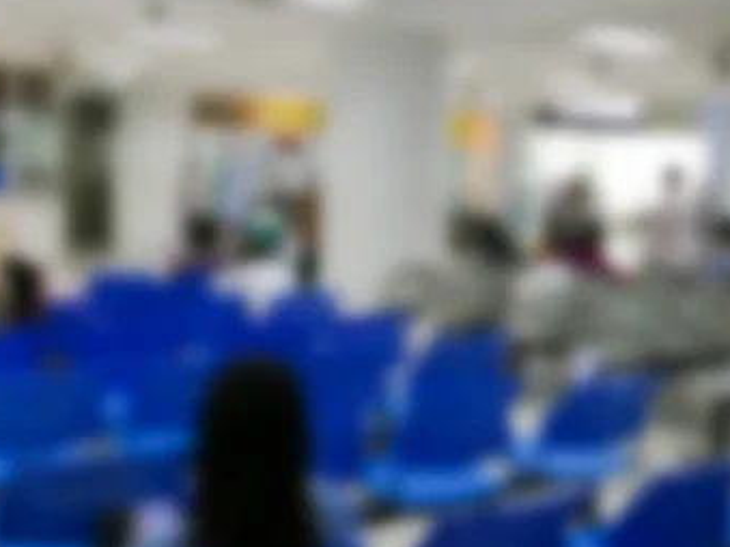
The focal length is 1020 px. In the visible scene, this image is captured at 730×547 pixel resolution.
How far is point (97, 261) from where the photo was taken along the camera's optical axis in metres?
16.0

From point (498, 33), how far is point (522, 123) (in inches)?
450

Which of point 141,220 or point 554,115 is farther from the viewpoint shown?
point 554,115

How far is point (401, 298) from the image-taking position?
8913 mm

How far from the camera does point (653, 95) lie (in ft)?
61.3

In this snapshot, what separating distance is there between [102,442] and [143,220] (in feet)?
45.2

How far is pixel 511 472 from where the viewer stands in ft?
12.2

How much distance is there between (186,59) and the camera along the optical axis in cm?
1436

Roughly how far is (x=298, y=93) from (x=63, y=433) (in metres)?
17.4

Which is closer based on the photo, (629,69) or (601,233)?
(601,233)

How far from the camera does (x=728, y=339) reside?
20.6 ft

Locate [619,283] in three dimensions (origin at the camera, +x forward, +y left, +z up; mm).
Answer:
(6985, -1745, -66)

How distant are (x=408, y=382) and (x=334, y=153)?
515 cm

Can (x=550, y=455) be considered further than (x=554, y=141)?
No

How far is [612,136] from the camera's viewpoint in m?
22.4

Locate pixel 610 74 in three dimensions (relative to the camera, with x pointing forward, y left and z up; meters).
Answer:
(14.86, -3.59, 2.91)

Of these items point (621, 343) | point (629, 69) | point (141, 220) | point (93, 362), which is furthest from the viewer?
point (141, 220)

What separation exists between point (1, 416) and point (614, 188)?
20.6 meters

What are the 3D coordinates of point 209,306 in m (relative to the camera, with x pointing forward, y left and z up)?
(5.66, 0.86, -0.18)

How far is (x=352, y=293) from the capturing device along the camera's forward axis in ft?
31.4

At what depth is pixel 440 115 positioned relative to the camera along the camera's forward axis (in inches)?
379

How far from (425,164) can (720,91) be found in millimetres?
8132

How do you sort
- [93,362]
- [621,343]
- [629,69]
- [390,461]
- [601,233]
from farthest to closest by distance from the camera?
[629,69] → [601,233] → [621,343] → [93,362] → [390,461]
